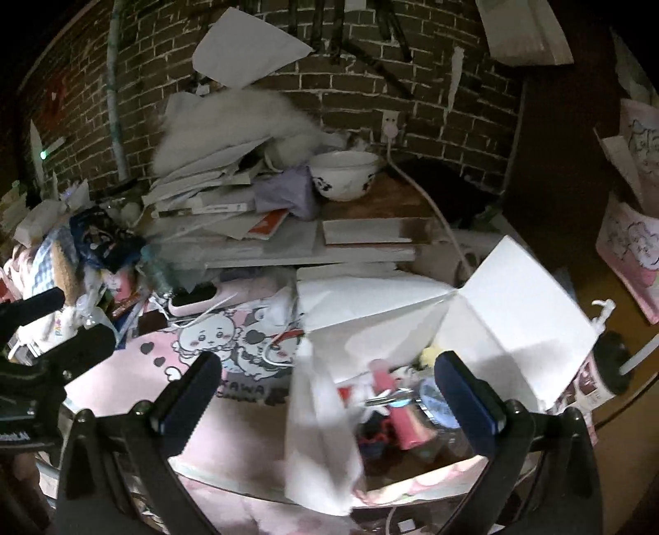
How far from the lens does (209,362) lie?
0.092m

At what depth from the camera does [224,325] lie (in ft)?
1.214

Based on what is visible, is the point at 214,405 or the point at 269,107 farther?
the point at 269,107

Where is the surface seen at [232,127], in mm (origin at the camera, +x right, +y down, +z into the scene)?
(-183, -289, 383)

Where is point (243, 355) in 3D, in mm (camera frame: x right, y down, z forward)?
(-124, 107, 334)

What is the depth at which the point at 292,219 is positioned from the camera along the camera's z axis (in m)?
0.418

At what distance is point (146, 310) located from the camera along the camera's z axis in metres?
0.371

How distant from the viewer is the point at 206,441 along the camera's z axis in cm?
22.3

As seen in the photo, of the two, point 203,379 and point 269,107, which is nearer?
point 203,379

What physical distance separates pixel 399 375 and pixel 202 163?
463 mm

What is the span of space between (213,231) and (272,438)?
32.1 cm

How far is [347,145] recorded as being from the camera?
1.541 ft

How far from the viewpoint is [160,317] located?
0.363 meters

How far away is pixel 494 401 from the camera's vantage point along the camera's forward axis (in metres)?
0.065

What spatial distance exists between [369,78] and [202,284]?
539 mm

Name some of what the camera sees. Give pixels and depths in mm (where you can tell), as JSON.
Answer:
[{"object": "pink tube", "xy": [406, 424]}, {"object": "dark cup", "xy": [610, 366]}, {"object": "pink cartoon mat", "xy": [165, 371], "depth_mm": 296}, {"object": "white cardboard box", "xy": [515, 305]}]

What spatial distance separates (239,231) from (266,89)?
31.1 centimetres

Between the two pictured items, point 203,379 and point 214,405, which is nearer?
point 203,379
